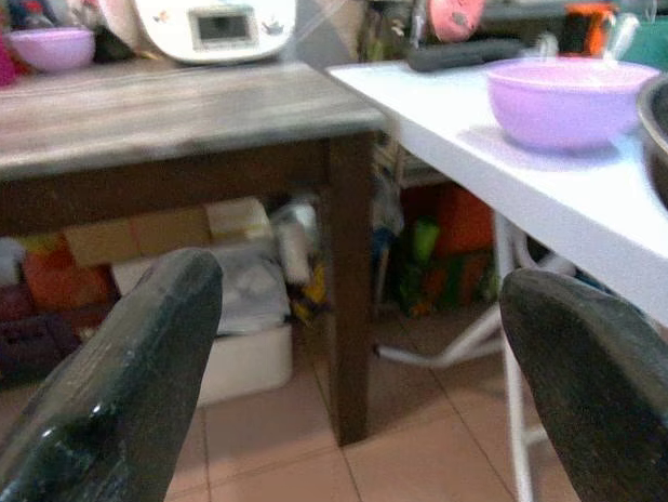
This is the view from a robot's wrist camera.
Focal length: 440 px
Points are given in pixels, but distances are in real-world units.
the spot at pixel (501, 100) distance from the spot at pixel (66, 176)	44.8 centimetres
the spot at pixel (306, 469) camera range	89.3 centimetres
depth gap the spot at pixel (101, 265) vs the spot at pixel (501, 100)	64.6 centimetres
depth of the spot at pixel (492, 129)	47.1 centimetres
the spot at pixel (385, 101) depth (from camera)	59.2 centimetres
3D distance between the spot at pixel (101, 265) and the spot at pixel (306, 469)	65.5 centimetres
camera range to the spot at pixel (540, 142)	38.9 centimetres
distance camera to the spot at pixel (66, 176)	47.2 centimetres
